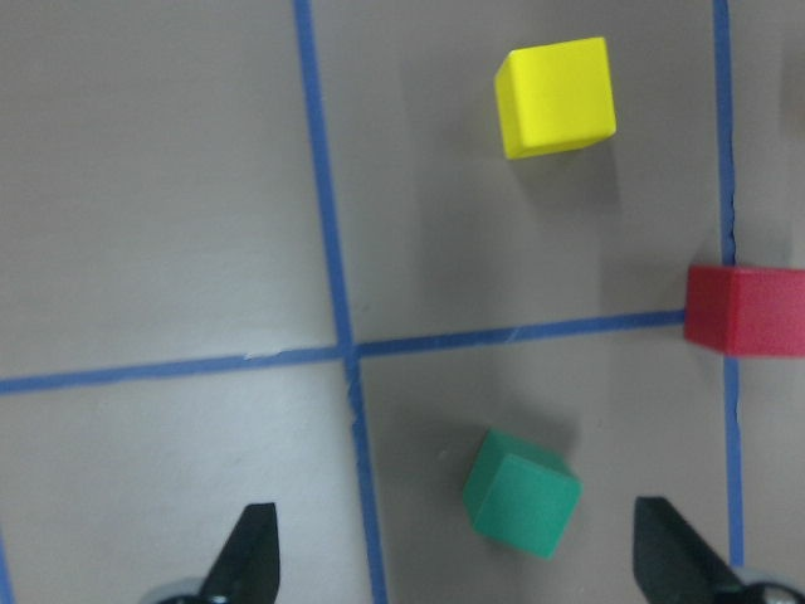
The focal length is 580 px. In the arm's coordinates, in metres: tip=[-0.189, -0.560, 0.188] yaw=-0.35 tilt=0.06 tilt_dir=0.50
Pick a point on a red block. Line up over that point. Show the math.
Red block: pixel (742, 311)
Spot straight below the gripper: (415, 376)
Gap right in the picture ≈ 0.174 m
Gap up in the picture ≈ 0.040 m
Picture right, in the arm's axes = (cos(yaw), sin(yaw)) = (cos(-0.35), sin(-0.35)) = (0.939, -0.343)
Picture up, in the arm's axes = (-sin(yaw), cos(yaw)) = (0.343, 0.939)
Move = gap right × picture right + gap up × picture up = 0.174 × (0.939, -0.343) + 0.040 × (0.343, 0.939) = (0.177, -0.022) m
Goal = tip + move = (-0.189, -0.560) + (0.177, -0.022) = (-0.012, -0.582) m
Distance to move = √(0.177² + (-0.022)²) = 0.178 m
Lined up already (within 0.02 m)? 0.178 ≥ 0.02, so no
